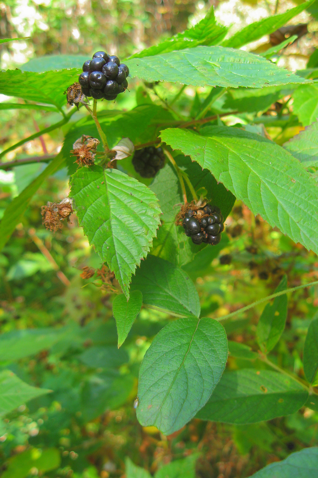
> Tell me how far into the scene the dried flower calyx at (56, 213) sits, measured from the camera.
Approximately 12.8 cm.
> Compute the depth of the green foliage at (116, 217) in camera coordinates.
Approximately 12.0 cm.
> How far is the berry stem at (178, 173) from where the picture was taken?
Approximately 14.2 cm.
